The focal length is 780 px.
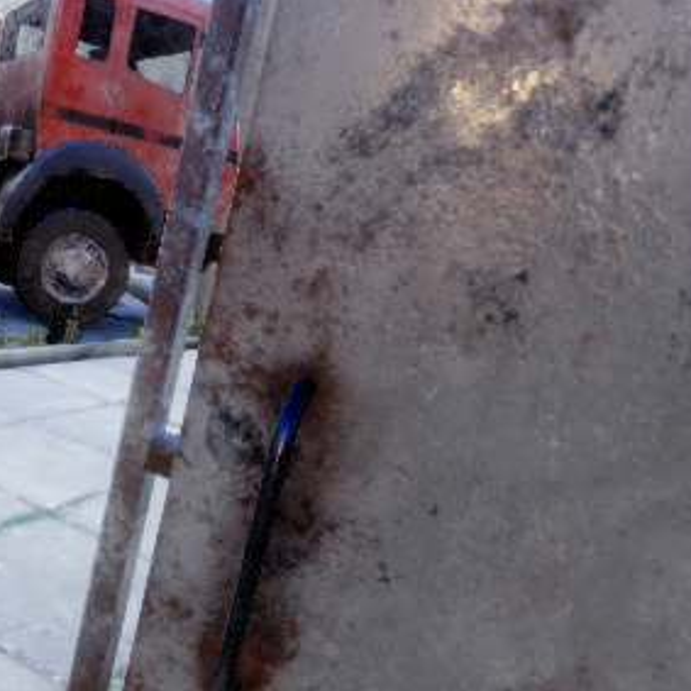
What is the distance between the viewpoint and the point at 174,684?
3.39 feet

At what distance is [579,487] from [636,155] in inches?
14.3

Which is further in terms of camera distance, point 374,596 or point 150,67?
point 150,67

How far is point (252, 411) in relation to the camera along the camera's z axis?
99cm

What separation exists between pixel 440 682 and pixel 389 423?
0.32 metres

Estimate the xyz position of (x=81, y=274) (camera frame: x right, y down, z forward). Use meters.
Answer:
(-2.83, -0.76, 7.95)

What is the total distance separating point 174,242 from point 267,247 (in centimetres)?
65

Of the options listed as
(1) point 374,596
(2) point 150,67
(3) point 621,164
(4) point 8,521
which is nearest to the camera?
(3) point 621,164

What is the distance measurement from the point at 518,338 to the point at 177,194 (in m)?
0.86

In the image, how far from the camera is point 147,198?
26.5 feet

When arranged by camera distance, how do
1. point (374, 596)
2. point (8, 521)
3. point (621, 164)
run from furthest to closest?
point (8, 521), point (374, 596), point (621, 164)

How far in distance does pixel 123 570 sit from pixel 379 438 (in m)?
0.93

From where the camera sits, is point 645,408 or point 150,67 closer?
point 645,408

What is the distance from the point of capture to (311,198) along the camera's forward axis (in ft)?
3.12

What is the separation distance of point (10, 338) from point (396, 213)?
6481 millimetres

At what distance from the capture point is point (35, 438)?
4.52 metres

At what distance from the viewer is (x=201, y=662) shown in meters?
1.03

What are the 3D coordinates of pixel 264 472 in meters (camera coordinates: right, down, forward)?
(-0.10, 0.15, 0.90)

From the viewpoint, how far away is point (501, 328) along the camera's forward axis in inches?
36.9

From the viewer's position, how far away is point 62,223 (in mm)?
7726

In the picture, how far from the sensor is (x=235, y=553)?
3.30ft

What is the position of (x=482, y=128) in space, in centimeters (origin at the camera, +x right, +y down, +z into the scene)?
(14, -24, 92)

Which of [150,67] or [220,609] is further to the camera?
[150,67]
